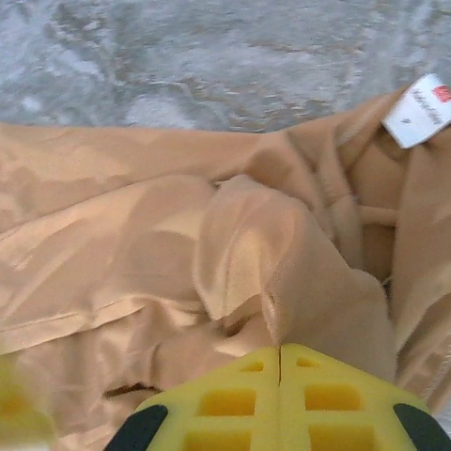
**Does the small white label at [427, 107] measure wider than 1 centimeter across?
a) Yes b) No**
a)

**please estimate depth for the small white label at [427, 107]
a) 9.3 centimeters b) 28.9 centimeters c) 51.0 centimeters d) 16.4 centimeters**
d)

